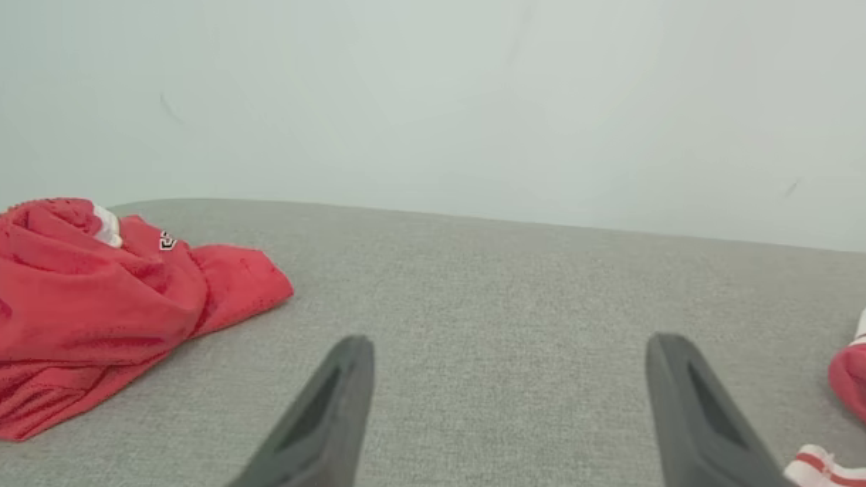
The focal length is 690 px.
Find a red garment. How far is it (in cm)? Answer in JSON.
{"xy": [30, 305], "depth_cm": 26.7}
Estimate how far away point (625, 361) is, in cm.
33.4
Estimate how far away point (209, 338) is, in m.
0.335
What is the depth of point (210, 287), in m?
0.351
